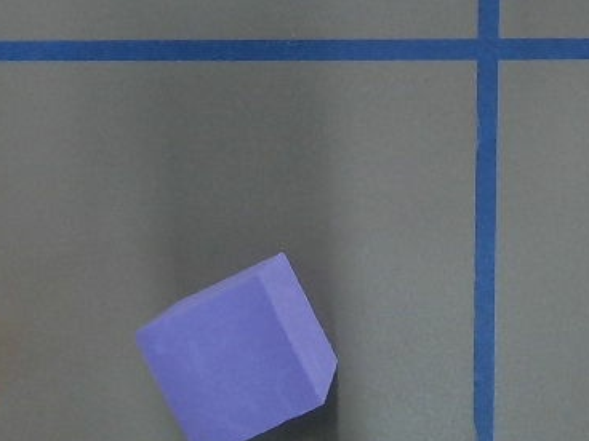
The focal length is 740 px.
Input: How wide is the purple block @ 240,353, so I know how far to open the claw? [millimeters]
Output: 77 mm.
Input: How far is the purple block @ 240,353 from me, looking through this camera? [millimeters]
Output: 306 mm.
